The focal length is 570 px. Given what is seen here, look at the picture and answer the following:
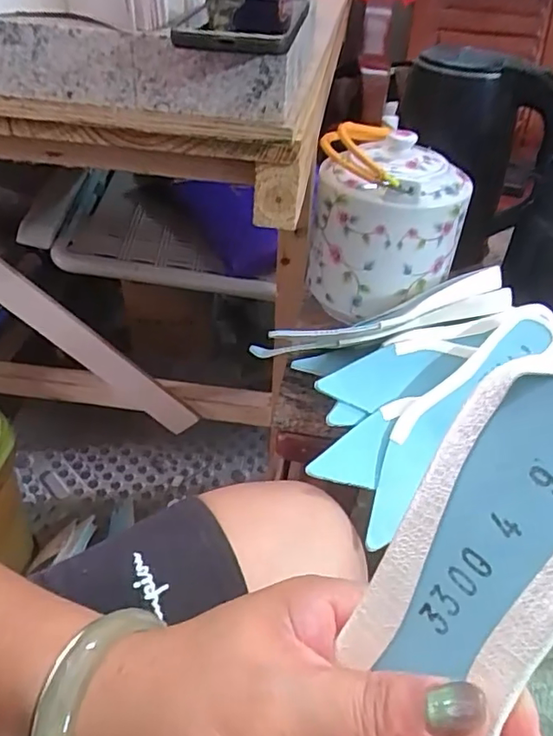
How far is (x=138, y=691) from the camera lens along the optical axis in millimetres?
175

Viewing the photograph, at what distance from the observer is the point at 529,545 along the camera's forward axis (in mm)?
156

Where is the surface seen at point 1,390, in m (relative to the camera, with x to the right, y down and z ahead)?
(-0.454, 0.038, 0.946)

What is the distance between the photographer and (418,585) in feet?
0.553

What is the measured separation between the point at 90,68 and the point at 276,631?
1.372 ft

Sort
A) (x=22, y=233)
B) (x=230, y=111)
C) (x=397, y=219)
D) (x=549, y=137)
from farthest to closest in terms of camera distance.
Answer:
(x=22, y=233) → (x=549, y=137) → (x=397, y=219) → (x=230, y=111)

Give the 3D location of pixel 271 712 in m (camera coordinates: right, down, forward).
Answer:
(-0.001, 0.094, 0.156)

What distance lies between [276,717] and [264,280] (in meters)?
0.951

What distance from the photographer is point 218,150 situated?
1.496 feet

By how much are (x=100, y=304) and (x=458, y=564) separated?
1257 millimetres

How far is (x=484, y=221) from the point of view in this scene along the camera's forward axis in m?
0.728

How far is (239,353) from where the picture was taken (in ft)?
4.462

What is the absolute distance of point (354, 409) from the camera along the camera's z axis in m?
0.487

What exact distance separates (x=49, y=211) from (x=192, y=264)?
0.862ft

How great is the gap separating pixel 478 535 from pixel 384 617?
38 millimetres

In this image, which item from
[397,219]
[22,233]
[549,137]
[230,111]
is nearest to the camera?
[230,111]

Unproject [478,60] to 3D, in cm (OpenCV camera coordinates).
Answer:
(21.8, -33.2, 61.8)

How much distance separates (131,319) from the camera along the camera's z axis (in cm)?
129.1

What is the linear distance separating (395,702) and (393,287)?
46.2 centimetres

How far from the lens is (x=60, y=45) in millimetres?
418

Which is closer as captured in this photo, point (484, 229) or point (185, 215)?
point (484, 229)

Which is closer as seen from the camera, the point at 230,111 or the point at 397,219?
the point at 230,111

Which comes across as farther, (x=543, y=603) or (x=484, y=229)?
(x=484, y=229)
